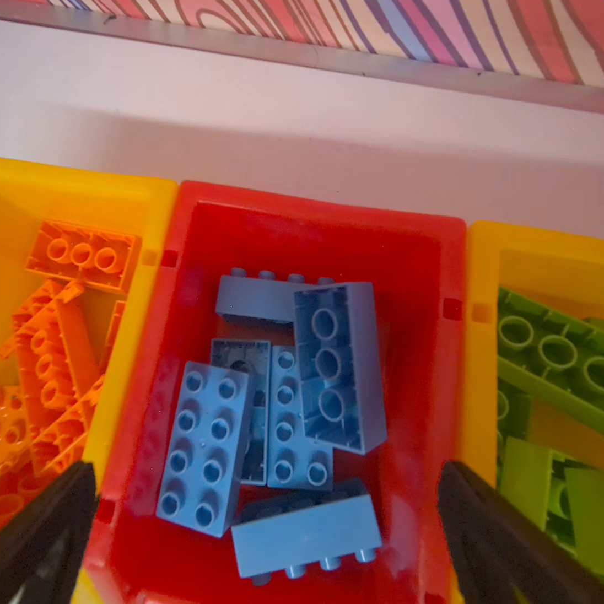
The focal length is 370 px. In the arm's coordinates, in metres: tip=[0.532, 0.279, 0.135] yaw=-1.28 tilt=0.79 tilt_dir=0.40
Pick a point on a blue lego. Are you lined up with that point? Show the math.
Blue lego: pixel (299, 529)
Where the gripper would land if lowered vertically: (286, 449)
Gap right in the picture ≈ 0.005 m
Gap up in the picture ≈ -0.029 m
Picture right, in the arm's axes = (cos(yaw), sin(yaw)) = (cos(-1.28), sin(-1.28)) = (0.287, -0.958)
Picture up, in the arm's axes = (-sin(yaw), cos(yaw)) = (0.958, 0.287)
Move = gap right * picture right + gap up * picture up = 0.005 * (0.287, -0.958) + (-0.029) * (0.958, 0.287) = (-0.026, -0.013) m
Goal = tip + move = (0.532, 0.279) + (-0.026, -0.013) = (0.506, 0.266) m
Length of the move = sqrt((-0.026)^2 + (-0.013)^2) = 0.029 m
Lined up (within 0.02 m)? 0.029 >= 0.02, so no
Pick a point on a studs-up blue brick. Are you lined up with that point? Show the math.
Studs-up blue brick: pixel (207, 444)
Where the gripper would land if lowered vertically: (286, 449)
Gap right in the picture ≈ -0.035 m
Gap up in the picture ≈ 0.002 m
Picture right, in the arm's axes = (cos(yaw), sin(yaw)) = (cos(-1.28), sin(-1.28)) = (0.287, -0.958)
Picture up, in the arm's axes = (-sin(yaw), cos(yaw)) = (0.958, 0.287)
Move = gap right * picture right + gap up * picture up = -0.035 * (0.287, -0.958) + 0.002 * (0.958, 0.287) = (-0.008, 0.034) m
Goal = tip + move = (0.532, 0.279) + (-0.008, 0.034) = (0.524, 0.313) m
Length of the move = sqrt((-0.008)^2 + 0.034^2) = 0.035 m
Lined up (within 0.02 m)? 0.035 >= 0.02, so no
